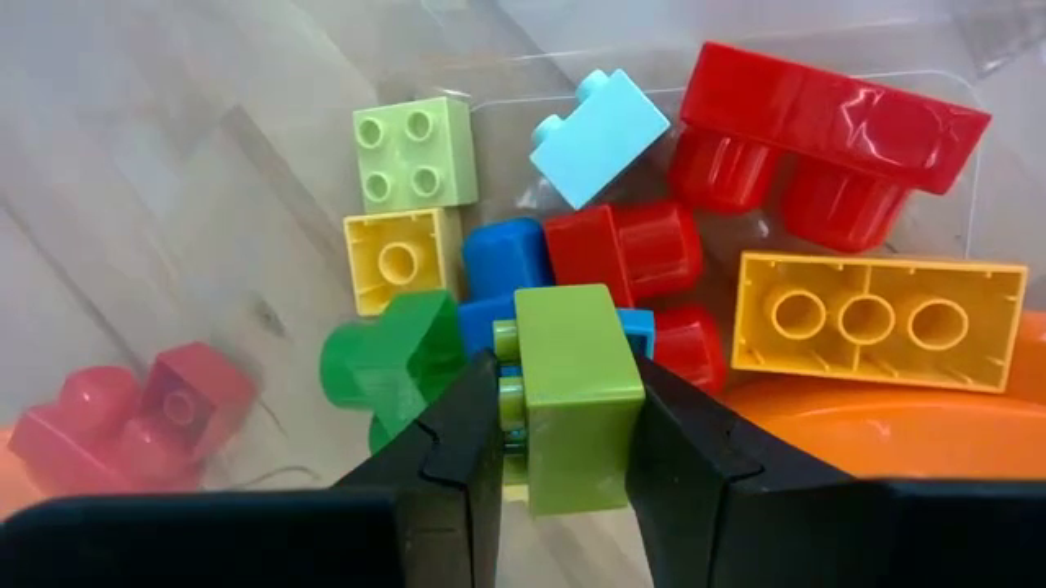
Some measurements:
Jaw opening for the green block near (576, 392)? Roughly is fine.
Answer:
About 2 cm.
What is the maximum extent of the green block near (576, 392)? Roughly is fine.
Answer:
It's 4 cm long.
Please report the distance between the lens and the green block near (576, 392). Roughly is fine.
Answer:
I'd estimate 8 cm.
